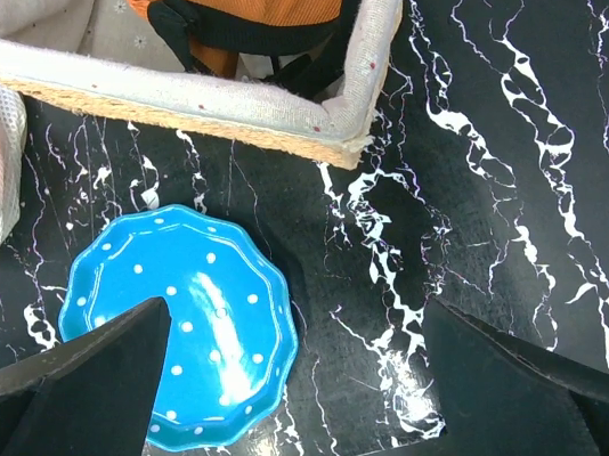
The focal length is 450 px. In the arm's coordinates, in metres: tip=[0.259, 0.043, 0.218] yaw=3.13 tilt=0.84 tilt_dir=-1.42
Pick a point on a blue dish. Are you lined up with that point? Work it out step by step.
Blue dish: at (185, 336)
Where the gripper would land if lowered straight down: (343, 263)
Gap right in the picture ~ -0.129 m
Gap up in the picture ~ -0.061 m
Picture right, in the arm's axes = (cos(yaw), sin(yaw)) = (cos(3.13), sin(3.13)) = (-1.000, 0.012)
Picture up, in the arm's axes = (-sin(yaw), cos(yaw)) = (-0.012, -1.000)
Move = gap right * picture right + gap up * picture up = -0.129 * (-1.000, 0.012) + (-0.061) * (-0.012, -1.000) = (0.130, 0.059) m
New position = tip + move = (0.259, 0.043) + (0.130, 0.059) = (0.389, 0.102) m
Length of the move = sqrt(0.130**2 + 0.059**2) = 0.143 m
Lined up (within 0.02 m)? 0.143 >= 0.02, so no
